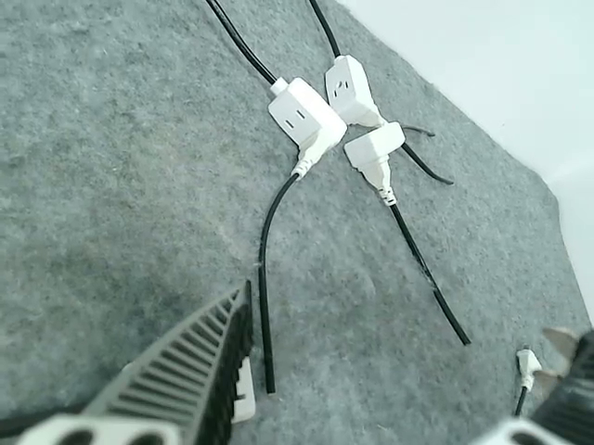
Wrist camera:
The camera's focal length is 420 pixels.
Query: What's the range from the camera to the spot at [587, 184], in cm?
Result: 66.9 cm
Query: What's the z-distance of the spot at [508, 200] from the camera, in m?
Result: 0.553 m
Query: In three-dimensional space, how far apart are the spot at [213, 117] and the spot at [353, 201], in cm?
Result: 12.1 cm
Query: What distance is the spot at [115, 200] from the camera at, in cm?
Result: 18.6 cm
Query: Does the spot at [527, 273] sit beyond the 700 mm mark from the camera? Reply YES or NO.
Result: NO
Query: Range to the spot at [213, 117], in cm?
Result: 24.9 cm
